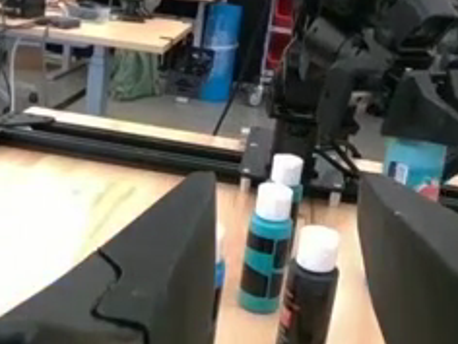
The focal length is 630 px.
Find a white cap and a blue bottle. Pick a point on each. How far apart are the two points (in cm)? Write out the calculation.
White cap: pixel (317, 238), depth ≈ 41.5 cm
Blue bottle: pixel (270, 234), depth ≈ 48.1 cm
Gap in the image plane ≈ 2.9 cm
Depth gap = 48.1 - 41.5 = 6.6 cm
Total distance = sqrt(gap in the image plane^2 + depth gap^2) = sqrt(2.9^2 + 6.6^2) = 7.2 cm
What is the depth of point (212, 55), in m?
4.35
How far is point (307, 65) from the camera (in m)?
0.62
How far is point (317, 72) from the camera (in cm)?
62.3
